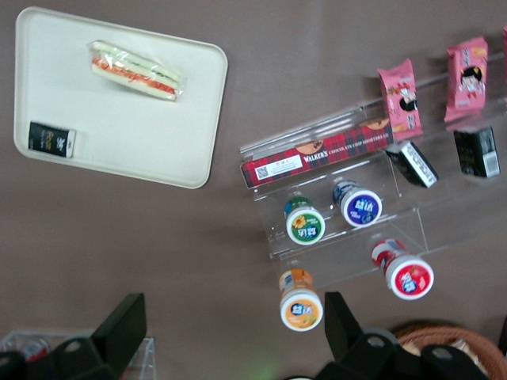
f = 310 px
> How far past the fingertips, in the pointing direction, is the long red tartan biscuit box at (363,138)? Report lengths in m. Reply in plain English.
0.325 meters.
> State whether the long red tartan biscuit box at (363,138) appears left or right of the gripper. Reply in plain English.
Right, as far as I can tell.
